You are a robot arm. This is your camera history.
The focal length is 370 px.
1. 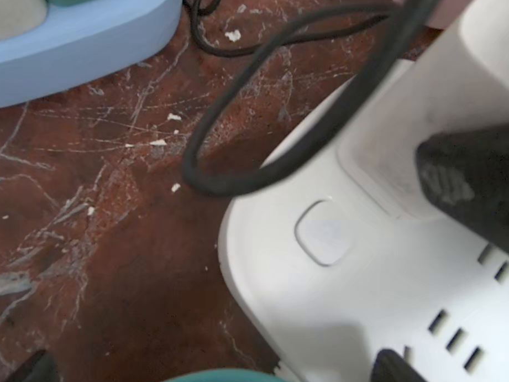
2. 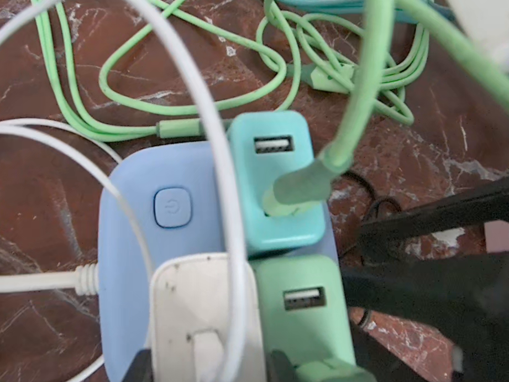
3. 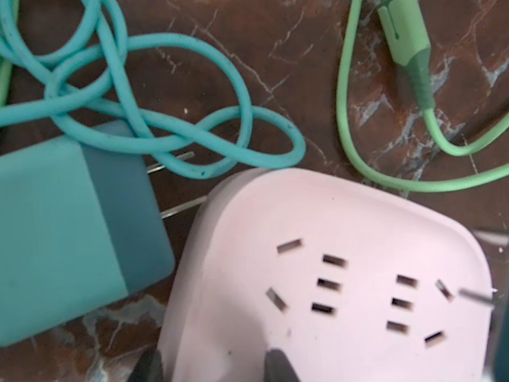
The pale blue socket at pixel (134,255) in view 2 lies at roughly 13.8 cm from the camera.
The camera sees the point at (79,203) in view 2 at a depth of 17.3 cm.
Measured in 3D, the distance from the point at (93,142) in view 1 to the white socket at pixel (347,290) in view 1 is 9.8 cm.
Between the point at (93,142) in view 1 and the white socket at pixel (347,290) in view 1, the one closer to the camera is the white socket at pixel (347,290) in view 1.
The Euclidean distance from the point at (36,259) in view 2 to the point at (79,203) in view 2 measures 3.0 cm.
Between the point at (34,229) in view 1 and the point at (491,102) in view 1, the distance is 13.1 cm.
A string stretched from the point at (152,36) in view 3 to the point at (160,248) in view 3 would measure 5.9 cm.
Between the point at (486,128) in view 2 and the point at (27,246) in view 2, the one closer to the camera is the point at (27,246) in view 2.
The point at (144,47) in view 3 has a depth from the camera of 10.8 cm.
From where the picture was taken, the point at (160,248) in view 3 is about 9.6 cm away.
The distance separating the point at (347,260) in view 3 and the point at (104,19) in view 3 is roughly 9.4 cm.
